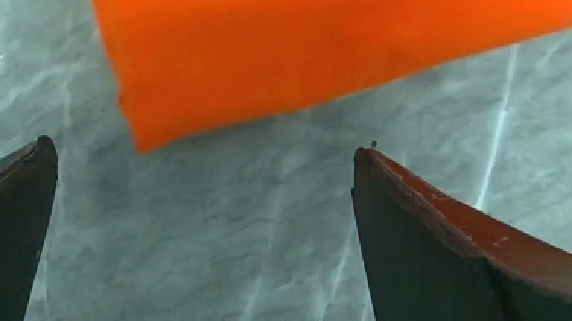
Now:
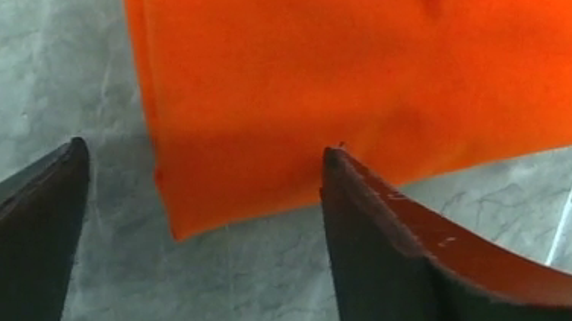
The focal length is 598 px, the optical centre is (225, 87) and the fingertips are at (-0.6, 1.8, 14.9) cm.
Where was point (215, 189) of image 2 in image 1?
[172, 109]
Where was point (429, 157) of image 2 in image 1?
[361, 69]
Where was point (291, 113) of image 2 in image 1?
[233, 36]
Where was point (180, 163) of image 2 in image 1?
[140, 87]
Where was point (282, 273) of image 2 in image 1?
[243, 187]
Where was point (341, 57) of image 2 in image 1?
out of view
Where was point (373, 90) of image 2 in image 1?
[304, 13]
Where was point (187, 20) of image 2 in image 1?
out of view
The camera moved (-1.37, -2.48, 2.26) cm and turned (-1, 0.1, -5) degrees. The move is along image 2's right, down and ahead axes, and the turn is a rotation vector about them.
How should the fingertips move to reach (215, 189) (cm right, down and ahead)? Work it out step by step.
In image 1: (172, 109)
Lens distortion: small
Without the rotation = (172, 109) rotated by (1, -0.1, 5) degrees = (170, 94)
Disparity in y = 94 - 189 = -95 px
Pixels from centre = 94 - 87 = 7 px
Depth = (focal length * move down - pixels from centre * move ahead) / disparity = (598 * (-2.48) - 7 * 2.26) / (-95) = (-1483.04 - 15.82) / (-95) = -1498.86 / (-95) = 15.8 cm
Right of the camera = (x - centre x) * depth / focal length = (215 - 225) * 15.8 / 598 = -0.3 cm
Down from the camera = (y - centre y) * depth / focal length = (189 - 87) * 15.8 / 598 = 2.7 cm
From the fingertips = (right, down, depth) - fingertips = (-0.3, 2.7, 15.8) - (-0.6, 1.8, 14.9) = (0.3, 0.9, 0.9) cm
Between the fingers? maybe
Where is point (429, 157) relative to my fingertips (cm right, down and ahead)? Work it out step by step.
In image 1: (361, 69)
Lens distortion: small
Without the rotation = (361, 69) rotated by (1, -0.1, 5) degrees = (361, 70)
Disparity in y = 70 - 157 = -87 px
Pixels from centre = 70 - 87 = -17 px
Depth = (focal length * move down - pixels from centre * move ahead) / disparity = (598 * (-2.48) - (-17) * 2.26) / (-87) = (-1483.04 - (-38.42)) / (-87) = -1444.62 / (-87) = 16.6 cm
Right of the camera = (x - centre x) * depth / focal length = (429 - 225) * 16.6 / 598 = 5.7 cm
Down from the camera = (y - centre y) * depth / focal length = (157 - 87) * 16.6 / 598 = 1.9 cm
From the fingertips = (right, down, depth) - fingertips = (5.7, 1.9, 16.6) - (-0.6, 1.8, 14.9) = (6.3, 0.1, 1.7) cm
Between the fingers? no
